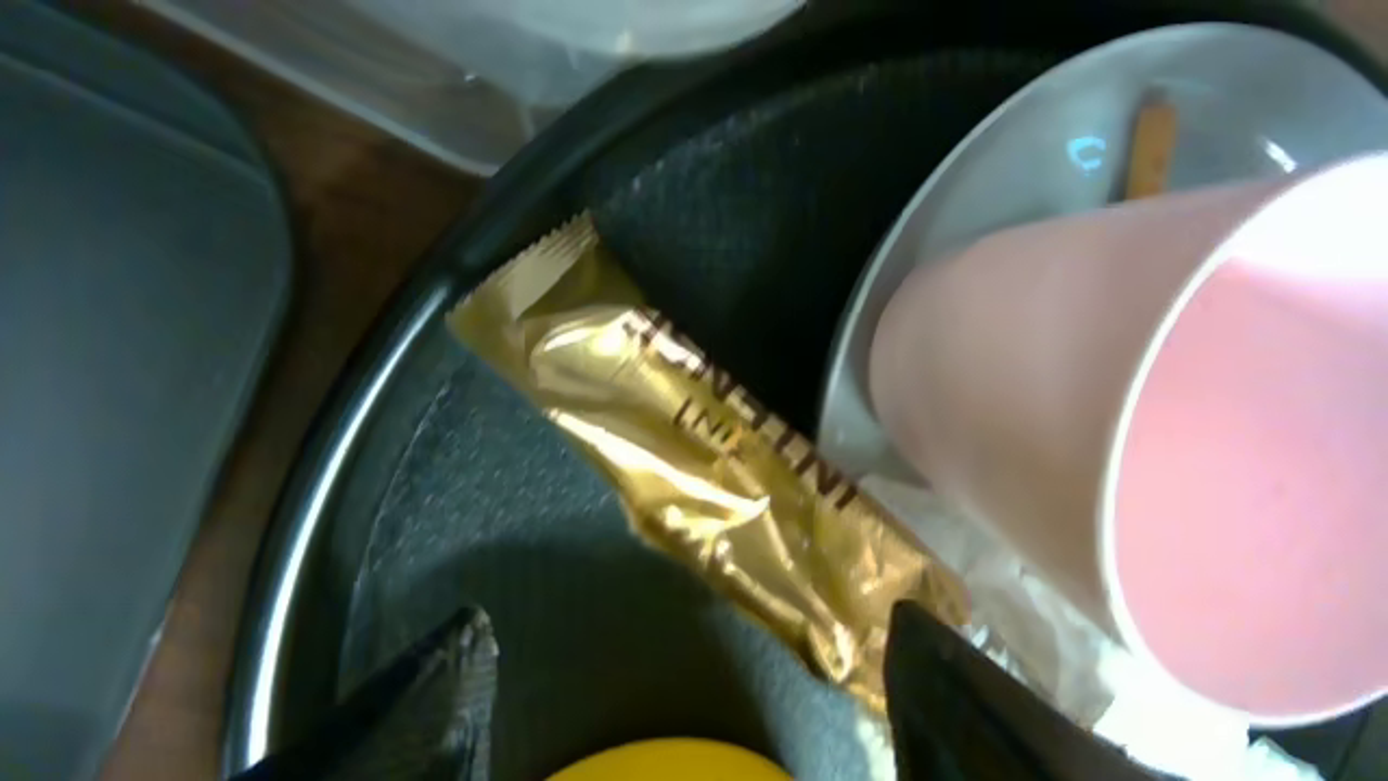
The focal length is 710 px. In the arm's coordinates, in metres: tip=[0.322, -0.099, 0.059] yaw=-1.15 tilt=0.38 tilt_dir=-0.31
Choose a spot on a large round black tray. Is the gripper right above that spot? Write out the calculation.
Large round black tray: pixel (328, 500)
Where the gripper would land: (632, 526)
Gap right in the picture ~ -0.056 m
Gap up in the picture ~ 0.007 m
Picture right, in the arm's axes = (cos(yaw), sin(yaw)) = (cos(-1.15), sin(-1.15)) = (0.408, -0.913)
Picture up, in the arm's axes = (-sin(yaw), cos(yaw)) = (0.913, 0.408)
Move = gap right * picture right + gap up * picture up = -0.056 * (0.408, -0.913) + 0.007 * (0.913, 0.408) = (-0.016, 0.054) m
Goal = tip + move = (0.322, -0.099) + (-0.016, 0.054) = (0.306, -0.045) m
Length of the move = sqrt((-0.016)**2 + 0.054**2) = 0.056 m
Lined up (within 0.02 m)? 0.056 >= 0.02, so no
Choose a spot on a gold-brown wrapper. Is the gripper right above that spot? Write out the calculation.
Gold-brown wrapper: pixel (716, 465)
Where the gripper would land: (632, 526)
Gap right in the picture ~ 0.015 m
Gap up in the picture ~ 0.013 m
Picture right, in the arm's axes = (cos(yaw), sin(yaw)) = (cos(-1.15), sin(-1.15)) = (0.408, -0.913)
Picture up, in the arm's axes = (-sin(yaw), cos(yaw)) = (0.913, 0.408)
Move = gap right * picture right + gap up * picture up = 0.015 * (0.408, -0.913) + 0.013 * (0.913, 0.408) = (0.018, -0.008) m
Goal = tip + move = (0.322, -0.099) + (0.018, -0.008) = (0.340, -0.107) m
Length of the move = sqrt(0.018**2 + (-0.008)**2) = 0.01970 m
Lined up (within 0.02 m)? 0.01970 < 0.02, so yes
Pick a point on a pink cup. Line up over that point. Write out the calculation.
Pink cup: pixel (1150, 458)
Where the gripper would land: (632, 526)
Gap right in the picture ~ 0.092 m
Gap up in the picture ~ 0.016 m
Picture right, in the arm's axes = (cos(yaw), sin(yaw)) = (cos(-1.15), sin(-1.15)) = (0.408, -0.913)
Picture up, in the arm's axes = (-sin(yaw), cos(yaw)) = (0.913, 0.408)
Move = gap right * picture right + gap up * picture up = 0.092 * (0.408, -0.913) + 0.016 * (0.913, 0.408) = (0.052, -0.077) m
Goal = tip + move = (0.322, -0.099) + (0.052, -0.077) = (0.374, -0.176) m
Length of the move = sqrt(0.052**2 + (-0.077)**2) = 0.093 m
Lined up already (within 0.02 m)? 0.093 >= 0.02, so no
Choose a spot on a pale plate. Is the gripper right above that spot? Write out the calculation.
Pale plate: pixel (1020, 198)
Where the gripper would land: (632, 526)
Gap right in the picture ~ 0.098 m
Gap up in the picture ~ 0.067 m
Picture right, in the arm's axes = (cos(yaw), sin(yaw)) = (cos(-1.15), sin(-1.15)) = (0.408, -0.913)
Picture up, in the arm's axes = (-sin(yaw), cos(yaw)) = (0.913, 0.408)
Move = gap right * picture right + gap up * picture up = 0.098 * (0.408, -0.913) + 0.067 * (0.913, 0.408) = (0.101, -0.062) m
Goal = tip + move = (0.322, -0.099) + (0.101, -0.062) = (0.423, -0.161) m
Length of the move = sqrt(0.101**2 + (-0.062)**2) = 0.119 m
Lined up (within 0.02 m)? 0.119 >= 0.02, so no
